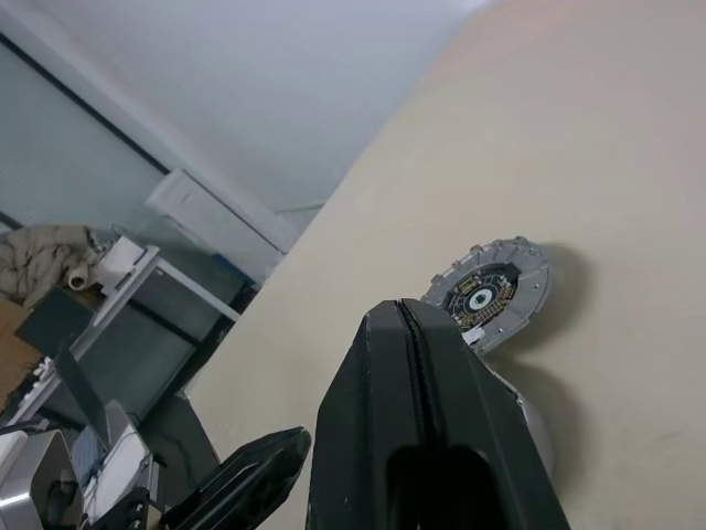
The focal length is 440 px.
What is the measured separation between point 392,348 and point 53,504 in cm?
17.4

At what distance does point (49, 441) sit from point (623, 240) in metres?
0.307

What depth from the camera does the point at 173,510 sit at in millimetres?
204

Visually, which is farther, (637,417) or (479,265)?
(479,265)

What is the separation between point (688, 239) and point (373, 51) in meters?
0.843

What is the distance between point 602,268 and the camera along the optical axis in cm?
24.9

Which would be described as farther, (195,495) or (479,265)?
(479,265)

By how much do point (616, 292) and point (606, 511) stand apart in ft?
0.366

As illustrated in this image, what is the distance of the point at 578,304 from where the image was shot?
24.7cm

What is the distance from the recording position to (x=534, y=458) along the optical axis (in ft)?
0.199

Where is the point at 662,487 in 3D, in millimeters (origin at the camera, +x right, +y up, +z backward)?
(123, -86, -169)

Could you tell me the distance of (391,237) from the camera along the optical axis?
1.497 feet

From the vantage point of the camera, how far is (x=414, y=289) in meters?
0.368

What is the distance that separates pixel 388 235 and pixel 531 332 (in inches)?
8.90

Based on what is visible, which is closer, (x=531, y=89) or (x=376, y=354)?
(x=376, y=354)

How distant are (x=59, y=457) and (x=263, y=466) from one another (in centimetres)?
8.6

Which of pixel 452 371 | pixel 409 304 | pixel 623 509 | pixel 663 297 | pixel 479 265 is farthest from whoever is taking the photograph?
pixel 479 265

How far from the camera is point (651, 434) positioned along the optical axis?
0.182m

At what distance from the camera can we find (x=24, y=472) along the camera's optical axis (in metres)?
0.163

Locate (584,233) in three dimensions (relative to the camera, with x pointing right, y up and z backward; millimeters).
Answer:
(150, 21, -275)

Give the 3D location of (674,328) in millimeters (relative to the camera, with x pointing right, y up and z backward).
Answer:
(153, -29, -202)

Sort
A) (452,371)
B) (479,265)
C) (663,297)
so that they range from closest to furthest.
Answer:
(452,371) < (663,297) < (479,265)

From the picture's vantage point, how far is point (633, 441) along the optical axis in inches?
7.30
